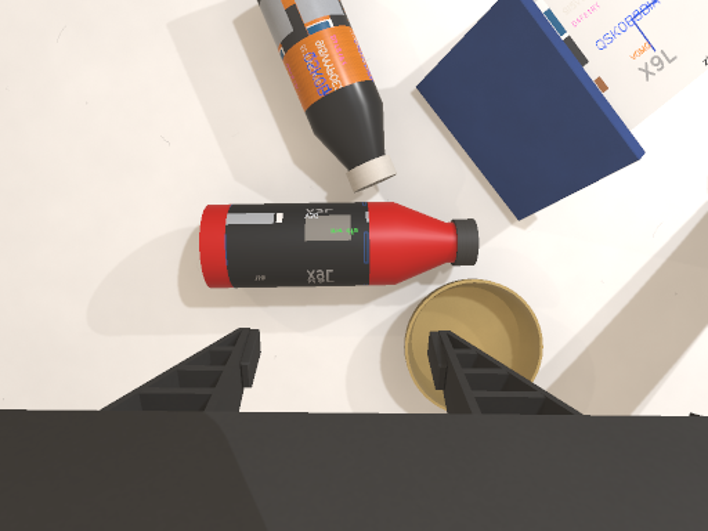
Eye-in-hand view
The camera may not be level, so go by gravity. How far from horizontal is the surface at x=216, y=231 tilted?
21 deg.

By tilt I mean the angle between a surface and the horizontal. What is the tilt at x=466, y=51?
55 deg.

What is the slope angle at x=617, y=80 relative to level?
0 deg.

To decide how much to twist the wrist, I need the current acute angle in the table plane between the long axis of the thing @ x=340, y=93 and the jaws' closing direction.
66 deg.

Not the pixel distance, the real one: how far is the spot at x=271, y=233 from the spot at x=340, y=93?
3.6 inches.

